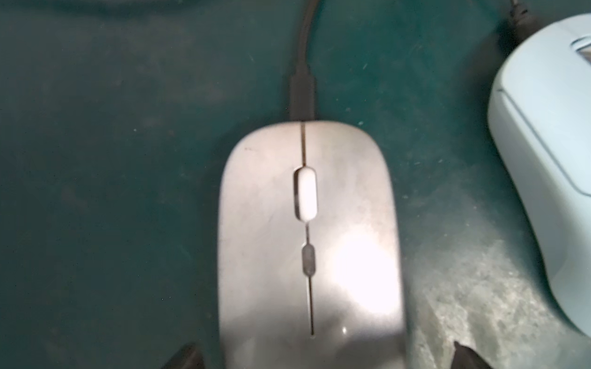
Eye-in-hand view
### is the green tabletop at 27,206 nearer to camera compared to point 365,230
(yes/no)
no

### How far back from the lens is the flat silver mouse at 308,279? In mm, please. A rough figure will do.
91 millimetres

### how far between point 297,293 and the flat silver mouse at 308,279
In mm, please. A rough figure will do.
5 millimetres

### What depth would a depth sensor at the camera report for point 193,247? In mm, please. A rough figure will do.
119 millimetres

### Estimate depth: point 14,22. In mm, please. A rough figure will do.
131 millimetres

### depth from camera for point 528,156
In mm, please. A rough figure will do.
94 millimetres

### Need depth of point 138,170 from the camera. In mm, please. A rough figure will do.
123 millimetres

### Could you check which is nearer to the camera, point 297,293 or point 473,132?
point 297,293

